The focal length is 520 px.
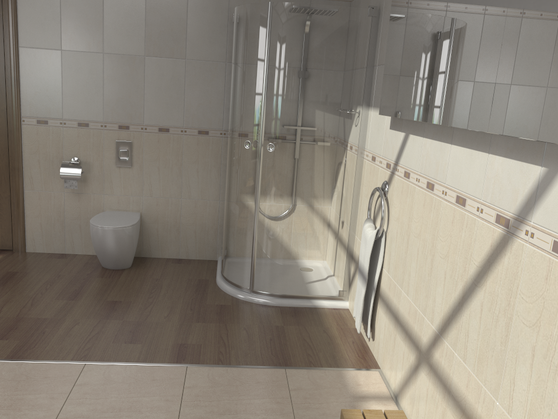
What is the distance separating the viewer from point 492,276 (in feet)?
5.46

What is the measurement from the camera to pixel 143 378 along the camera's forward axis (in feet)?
8.15

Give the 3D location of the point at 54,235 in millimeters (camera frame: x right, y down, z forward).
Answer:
(-1784, 204, 4126)

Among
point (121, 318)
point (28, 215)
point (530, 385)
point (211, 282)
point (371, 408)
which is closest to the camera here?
point (530, 385)

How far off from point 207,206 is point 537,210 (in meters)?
3.03

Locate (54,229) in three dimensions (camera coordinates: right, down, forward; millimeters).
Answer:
(-1780, 161, 4117)

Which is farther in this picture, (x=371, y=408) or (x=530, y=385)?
(x=371, y=408)

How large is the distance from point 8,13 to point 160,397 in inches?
118

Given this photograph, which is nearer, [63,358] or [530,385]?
[530,385]

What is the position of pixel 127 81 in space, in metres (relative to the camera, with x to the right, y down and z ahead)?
(-1.14, -0.96, 3.92)

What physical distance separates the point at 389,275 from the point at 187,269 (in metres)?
1.85

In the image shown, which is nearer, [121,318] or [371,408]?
[371,408]

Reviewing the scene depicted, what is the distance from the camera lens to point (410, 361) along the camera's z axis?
2.33 m

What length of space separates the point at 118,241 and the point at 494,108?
2.84m

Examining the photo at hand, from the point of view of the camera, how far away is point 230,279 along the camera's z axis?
3647 millimetres

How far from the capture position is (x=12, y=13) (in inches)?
147

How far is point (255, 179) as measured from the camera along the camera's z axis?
133 inches

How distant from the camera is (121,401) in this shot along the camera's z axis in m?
2.29

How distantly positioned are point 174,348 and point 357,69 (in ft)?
6.39

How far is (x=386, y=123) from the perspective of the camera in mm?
2877

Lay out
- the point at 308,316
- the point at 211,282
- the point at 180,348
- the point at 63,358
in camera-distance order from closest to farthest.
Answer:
the point at 63,358 → the point at 180,348 → the point at 308,316 → the point at 211,282

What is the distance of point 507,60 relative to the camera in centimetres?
149

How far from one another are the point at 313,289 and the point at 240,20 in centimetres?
180
